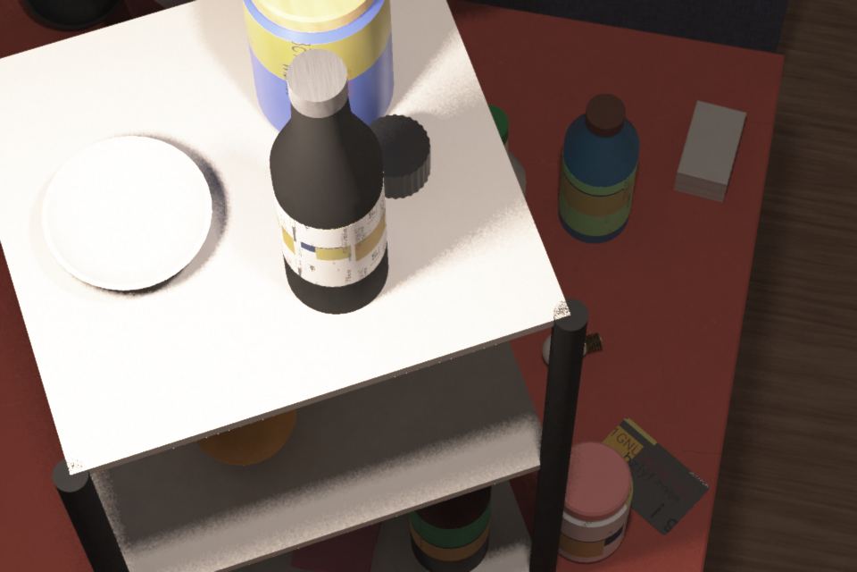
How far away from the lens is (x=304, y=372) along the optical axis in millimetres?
1401

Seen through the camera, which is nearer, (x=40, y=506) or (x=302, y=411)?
(x=302, y=411)

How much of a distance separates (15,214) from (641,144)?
717 mm

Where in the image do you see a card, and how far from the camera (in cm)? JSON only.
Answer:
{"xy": [656, 477], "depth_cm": 190.3}

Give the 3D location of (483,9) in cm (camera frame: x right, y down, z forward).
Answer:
(4.6, -23.3, 207.3)

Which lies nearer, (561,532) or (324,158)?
(324,158)

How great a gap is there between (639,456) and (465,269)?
1.719 feet

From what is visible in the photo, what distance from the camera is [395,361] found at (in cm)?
140.3

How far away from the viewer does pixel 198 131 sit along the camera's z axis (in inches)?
57.63

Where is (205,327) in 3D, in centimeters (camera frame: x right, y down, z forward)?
(-12.8, 2.4, 141.3)

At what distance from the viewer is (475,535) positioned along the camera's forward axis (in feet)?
5.880

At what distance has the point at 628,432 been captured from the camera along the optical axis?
75.51 inches

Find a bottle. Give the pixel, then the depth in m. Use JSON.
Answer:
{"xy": [598, 172], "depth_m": 1.871}

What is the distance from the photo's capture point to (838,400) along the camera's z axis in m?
2.815

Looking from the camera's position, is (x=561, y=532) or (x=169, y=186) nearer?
(x=169, y=186)

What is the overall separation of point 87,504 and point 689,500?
63.5 cm

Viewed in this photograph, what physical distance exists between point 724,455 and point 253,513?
1248 millimetres

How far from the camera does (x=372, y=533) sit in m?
1.869

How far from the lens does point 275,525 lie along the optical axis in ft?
5.323
